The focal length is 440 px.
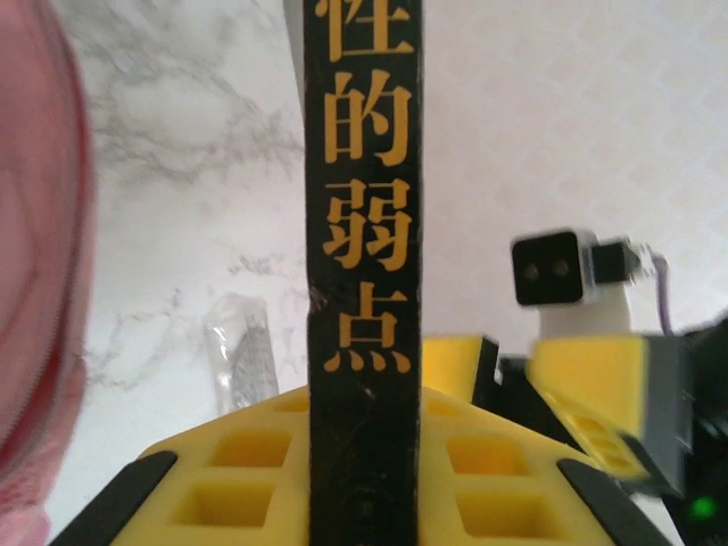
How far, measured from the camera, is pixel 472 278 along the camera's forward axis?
1.855ft

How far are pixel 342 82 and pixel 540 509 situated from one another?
2.21 inches

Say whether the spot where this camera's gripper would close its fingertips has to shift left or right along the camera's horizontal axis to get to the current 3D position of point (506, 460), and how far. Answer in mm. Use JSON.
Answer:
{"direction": "right", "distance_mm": 20}

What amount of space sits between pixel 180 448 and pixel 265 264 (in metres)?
0.379

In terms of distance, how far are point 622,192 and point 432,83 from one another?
252mm

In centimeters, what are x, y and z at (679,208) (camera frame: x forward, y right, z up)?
(47.5, 34.5, 6.9)

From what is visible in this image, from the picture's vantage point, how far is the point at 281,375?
441 mm

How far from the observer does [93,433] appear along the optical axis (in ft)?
0.824

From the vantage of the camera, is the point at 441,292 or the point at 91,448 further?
the point at 441,292

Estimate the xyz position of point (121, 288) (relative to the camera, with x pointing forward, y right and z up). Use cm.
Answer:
(27.9, -15.2, -1.0)

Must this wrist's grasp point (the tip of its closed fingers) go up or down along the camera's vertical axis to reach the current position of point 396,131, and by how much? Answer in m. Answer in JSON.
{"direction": "up", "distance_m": 0.046}

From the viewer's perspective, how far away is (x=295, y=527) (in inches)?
1.94

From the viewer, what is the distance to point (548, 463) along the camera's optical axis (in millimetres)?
62

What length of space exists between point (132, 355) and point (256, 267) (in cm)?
15.9

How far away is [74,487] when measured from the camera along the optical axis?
0.779ft

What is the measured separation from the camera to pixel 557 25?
478mm

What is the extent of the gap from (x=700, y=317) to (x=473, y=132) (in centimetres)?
33.0

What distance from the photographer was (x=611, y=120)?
480 mm

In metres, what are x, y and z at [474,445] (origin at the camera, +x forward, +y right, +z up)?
(0.067, 0.017, -0.026)

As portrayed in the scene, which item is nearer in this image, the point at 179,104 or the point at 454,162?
the point at 179,104

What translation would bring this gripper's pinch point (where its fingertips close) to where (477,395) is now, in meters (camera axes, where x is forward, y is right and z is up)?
(0.133, 0.059, -0.034)

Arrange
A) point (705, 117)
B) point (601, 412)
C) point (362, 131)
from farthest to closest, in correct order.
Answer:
point (705, 117) > point (601, 412) > point (362, 131)

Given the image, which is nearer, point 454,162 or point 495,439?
point 495,439

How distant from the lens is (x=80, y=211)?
19.0 centimetres

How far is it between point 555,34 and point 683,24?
11.8cm

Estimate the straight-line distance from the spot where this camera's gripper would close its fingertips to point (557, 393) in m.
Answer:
0.083

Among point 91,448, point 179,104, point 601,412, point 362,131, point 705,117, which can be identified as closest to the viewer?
point 362,131
